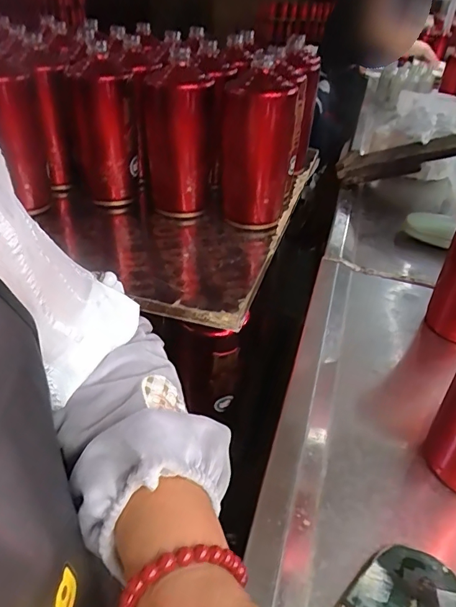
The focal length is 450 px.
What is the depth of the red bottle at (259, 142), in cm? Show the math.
Opposite edges: (264, 56), (255, 230)
Physical size: about 22.1 cm
Size in pixels = sqrt((264 - 255)^2 + (230 - 56)^2) = 174 px
Depth = focal length * physical size / size in pixels = 450 * 22.1 / 174 = 57.2 cm
